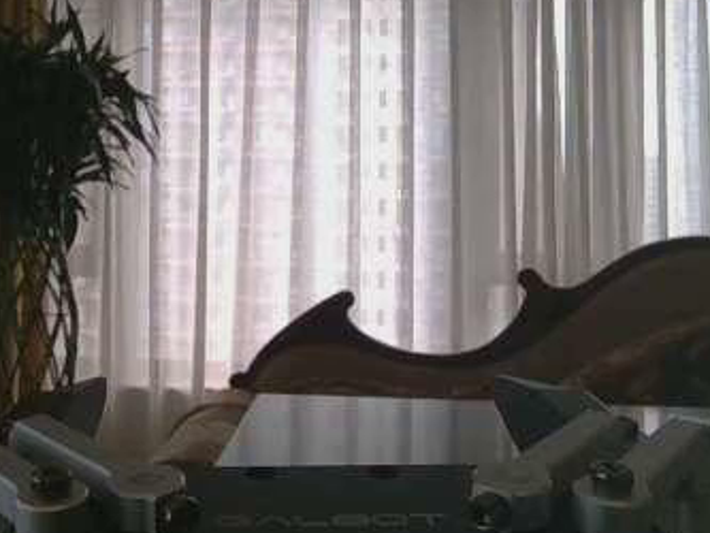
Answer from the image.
Question: How far away from the viewer does the point at 549,295 sit, in meters? Number only.
Answer: 2.57

Question: Any idea how far the point at 540,67 is from the point at 549,295, in meters? Number only.
Answer: 0.99

Question: Quick sanity check: the point at 135,327 more than 1 metre out from the camera?
Answer: Yep.

Question: Is it the point at 65,141 or the point at 261,224 that's farther from the camera?
Answer: point at 261,224

